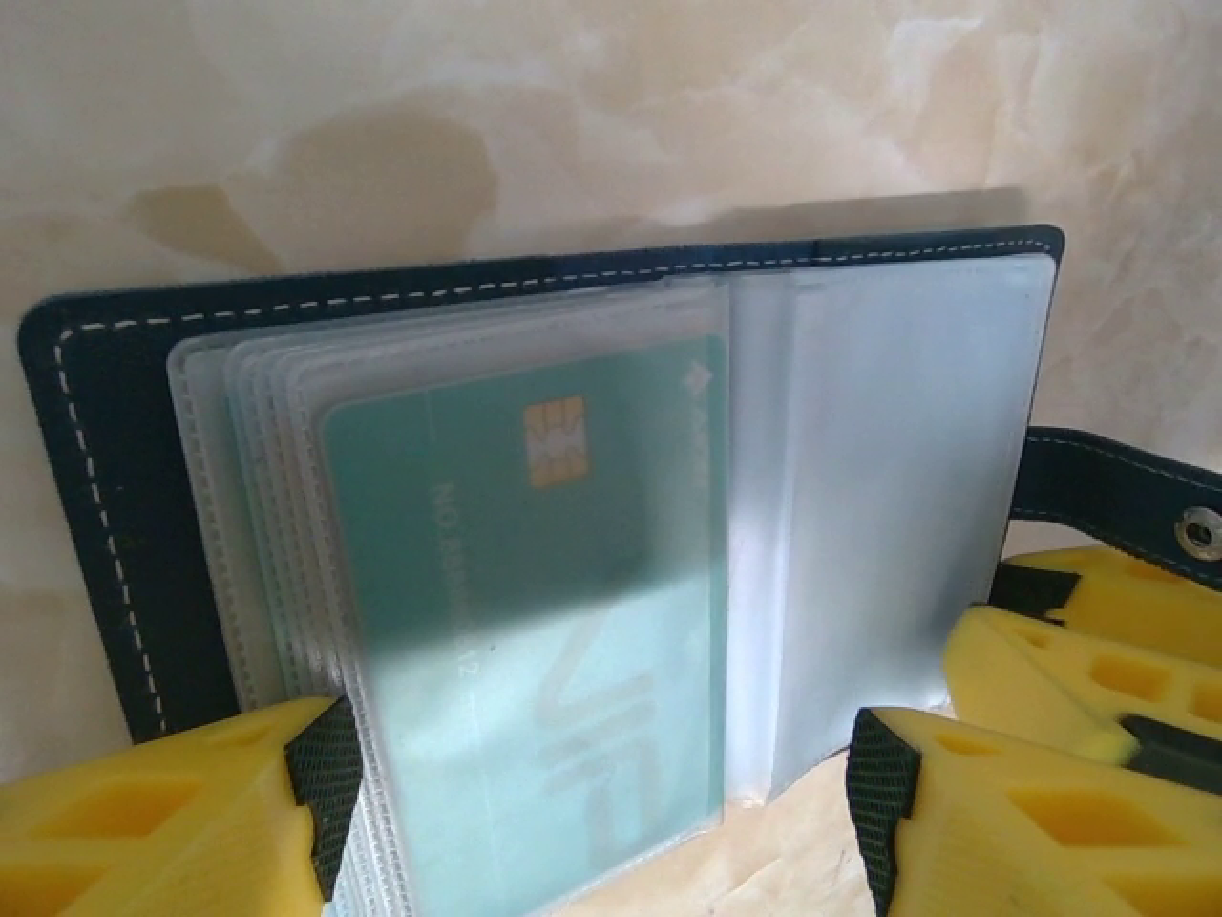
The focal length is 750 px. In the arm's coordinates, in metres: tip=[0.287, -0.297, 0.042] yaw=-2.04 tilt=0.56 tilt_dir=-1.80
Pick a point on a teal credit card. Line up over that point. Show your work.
Teal credit card: at (531, 514)
Where the gripper would land: (553, 682)
Error right in the picture ≈ -0.002 m
Error up in the picture ≈ 0.027 m
Picture right, in the arm's axes = (cos(yaw), sin(yaw)) = (cos(-2.04), sin(-2.04)) = (-0.452, -0.892)
Picture up, in the arm's axes = (-sin(yaw), cos(yaw)) = (0.892, -0.452)
Move = error right × picture right + error up × picture up = -0.002 × (-0.452, -0.892) + 0.027 × (0.892, -0.452) = (0.025, -0.010) m
Target = tip + move = (0.287, -0.297) + (0.025, -0.010) = (0.312, -0.307) m
Distance to move = √(0.025² + (-0.010)²) = 0.027 m
Lined up before moving (within 0.02 m)? 0.027 ≥ 0.02, so no
